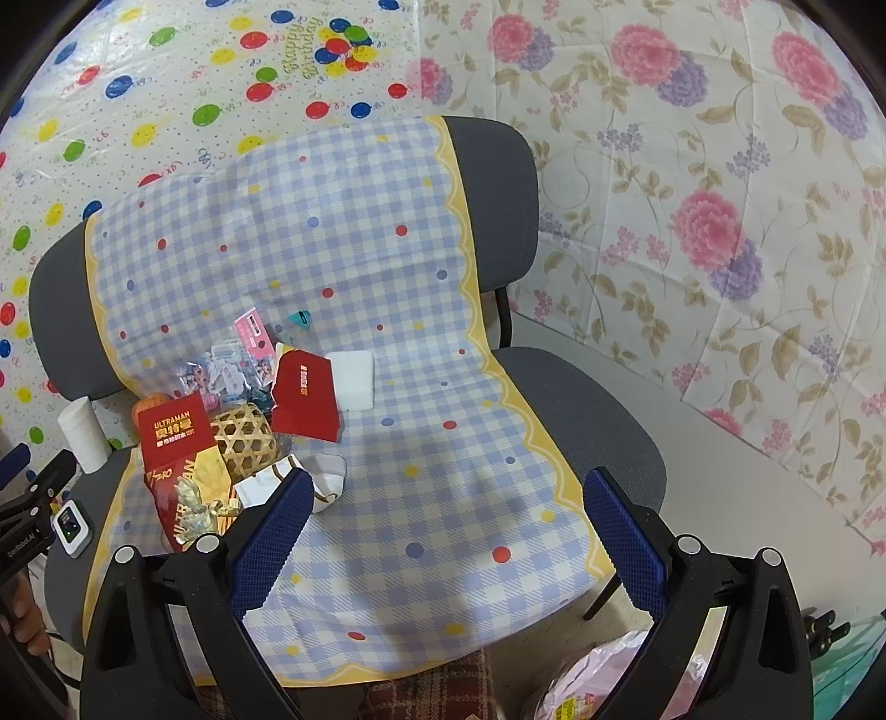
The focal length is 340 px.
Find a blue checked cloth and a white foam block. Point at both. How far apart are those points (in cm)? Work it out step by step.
Blue checked cloth: pixel (447, 546), depth ≈ 26.6 cm
White foam block: pixel (352, 366), depth ≈ 43.8 cm
Difference in the image plane ≈ 20.2 cm
Depth difference = 43.8 - 26.6 = 17.2 cm
Total distance = sqrt(difference in the image plane^2 + depth difference^2) = sqrt(20.2^2 + 17.2^2) = 26.5 cm
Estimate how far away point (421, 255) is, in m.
0.443
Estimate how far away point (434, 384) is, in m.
0.455
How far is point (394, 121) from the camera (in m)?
0.379
